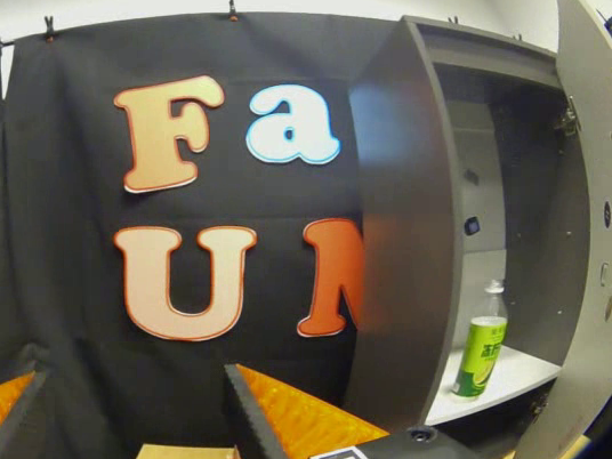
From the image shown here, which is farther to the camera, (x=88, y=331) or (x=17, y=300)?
(x=88, y=331)

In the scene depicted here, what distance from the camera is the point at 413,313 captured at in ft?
1.80

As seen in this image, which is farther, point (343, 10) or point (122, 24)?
point (343, 10)

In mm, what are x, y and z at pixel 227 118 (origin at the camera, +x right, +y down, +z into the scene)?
(-184, -319, 875)

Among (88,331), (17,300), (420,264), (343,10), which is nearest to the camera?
(420,264)

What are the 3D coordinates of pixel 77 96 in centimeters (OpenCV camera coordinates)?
(-58.5, -41.9, 77.7)

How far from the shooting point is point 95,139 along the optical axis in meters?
0.79

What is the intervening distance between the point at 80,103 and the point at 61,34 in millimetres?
315

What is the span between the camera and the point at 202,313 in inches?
32.94

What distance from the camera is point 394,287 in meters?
0.62

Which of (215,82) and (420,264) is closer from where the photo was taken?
(420,264)

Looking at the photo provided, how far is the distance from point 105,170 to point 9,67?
51.9cm

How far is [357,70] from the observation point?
0.95 m

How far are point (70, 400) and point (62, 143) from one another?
0.83 m

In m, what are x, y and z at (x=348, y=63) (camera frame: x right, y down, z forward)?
(0.167, -0.512, 0.955)

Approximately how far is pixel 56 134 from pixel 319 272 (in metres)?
0.80

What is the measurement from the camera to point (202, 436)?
84.2 cm

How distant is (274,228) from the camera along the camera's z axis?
870 millimetres

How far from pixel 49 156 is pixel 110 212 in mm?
251

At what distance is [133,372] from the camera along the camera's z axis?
0.82 meters

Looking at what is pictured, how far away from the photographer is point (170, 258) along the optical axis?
83.0cm

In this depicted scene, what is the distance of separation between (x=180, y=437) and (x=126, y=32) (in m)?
1.35

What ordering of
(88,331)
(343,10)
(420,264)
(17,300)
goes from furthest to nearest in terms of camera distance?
(343,10), (88,331), (17,300), (420,264)
